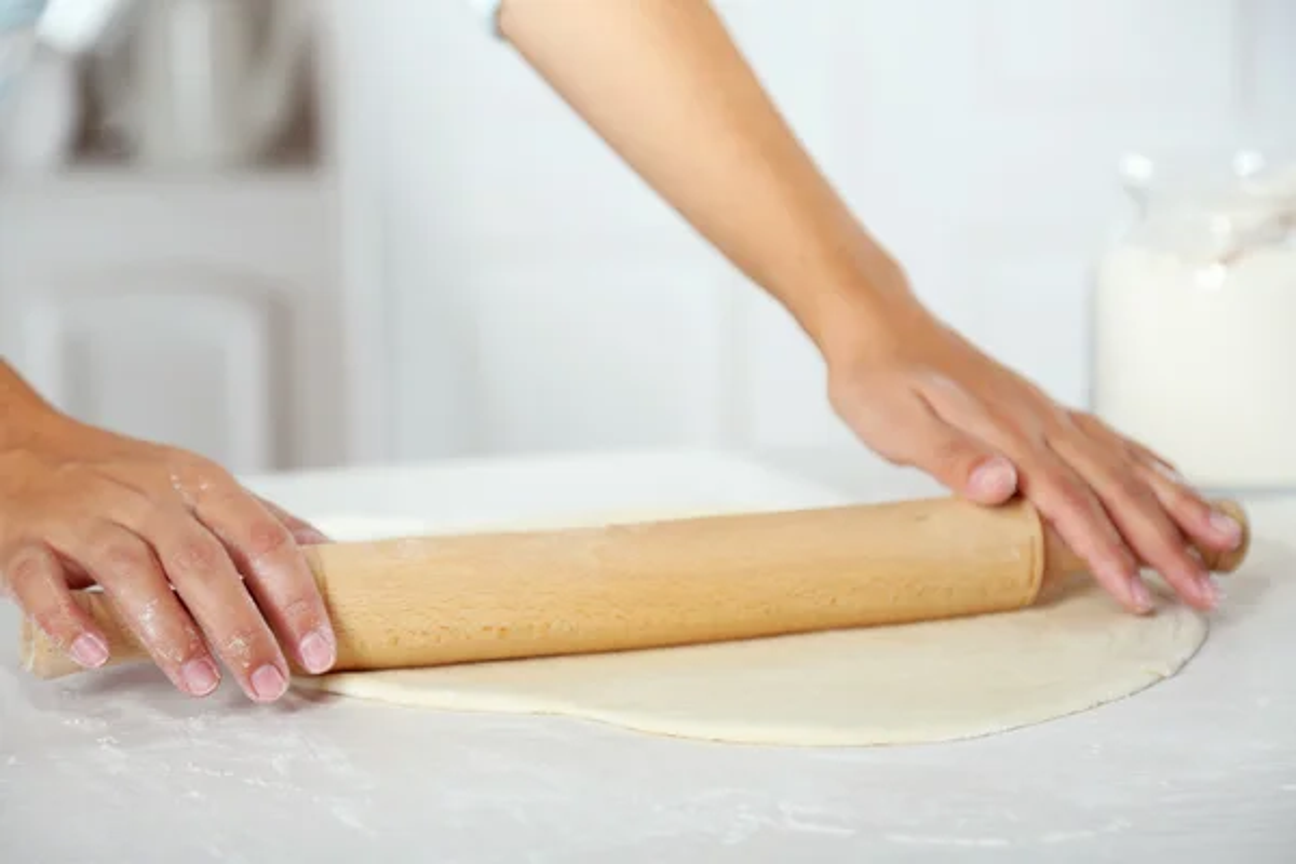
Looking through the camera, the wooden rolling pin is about 933mm away.
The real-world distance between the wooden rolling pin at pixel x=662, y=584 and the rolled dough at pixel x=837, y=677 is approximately 71mm.
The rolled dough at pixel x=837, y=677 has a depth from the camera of 904mm.
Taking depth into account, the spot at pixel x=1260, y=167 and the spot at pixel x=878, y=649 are 380mm apart.
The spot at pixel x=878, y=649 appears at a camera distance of 940mm.
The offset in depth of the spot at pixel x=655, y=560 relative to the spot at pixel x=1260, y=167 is -265mm.
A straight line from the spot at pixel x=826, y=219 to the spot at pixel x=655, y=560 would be 274mm long.
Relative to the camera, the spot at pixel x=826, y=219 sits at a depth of 1164mm.
